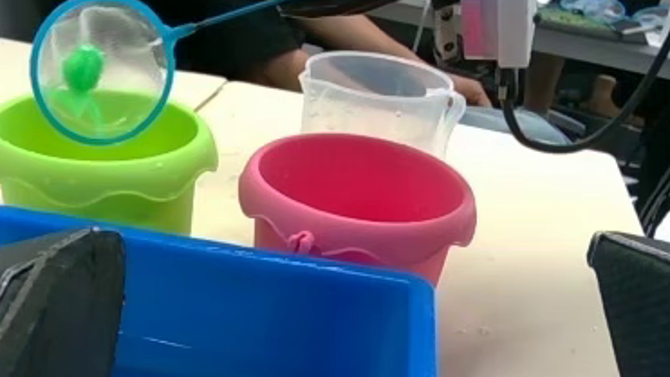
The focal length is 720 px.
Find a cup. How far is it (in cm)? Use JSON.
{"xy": [376, 98], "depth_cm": 44.2}
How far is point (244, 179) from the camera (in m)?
0.355
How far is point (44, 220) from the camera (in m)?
0.319
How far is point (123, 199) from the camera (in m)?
0.346
